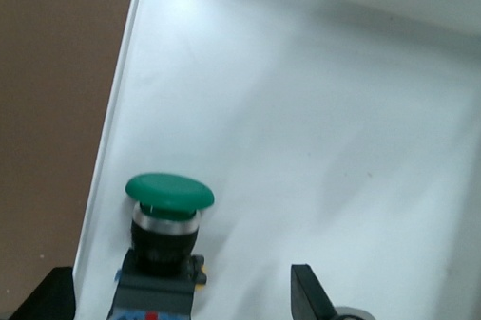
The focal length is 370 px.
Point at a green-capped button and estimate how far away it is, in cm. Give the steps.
Pixel: (171, 197)
Opposite edges: (125, 188), (211, 204)
Size in the image = sqrt((211 - 125)^2 + (204 - 188)^2) = 87 px
True size: about 3.7 cm
Depth = focal length * true size / size in the image = 370 * 3.7 / 87 = 15.7 cm
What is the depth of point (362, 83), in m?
0.183
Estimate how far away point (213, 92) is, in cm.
17.6
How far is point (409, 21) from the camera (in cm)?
18.2
